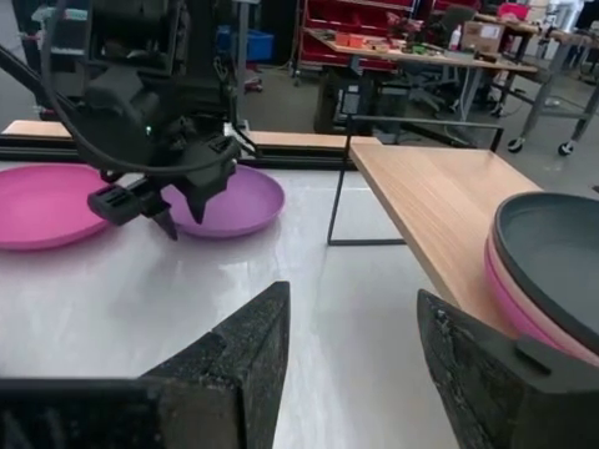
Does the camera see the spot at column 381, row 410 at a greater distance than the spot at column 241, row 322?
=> yep
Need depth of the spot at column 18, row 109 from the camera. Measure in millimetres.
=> 2677 mm
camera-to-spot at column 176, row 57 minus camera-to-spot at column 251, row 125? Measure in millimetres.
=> -2626 mm
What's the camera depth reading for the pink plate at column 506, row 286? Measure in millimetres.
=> 236 mm
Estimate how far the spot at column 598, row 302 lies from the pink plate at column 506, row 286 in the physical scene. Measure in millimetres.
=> 89 mm
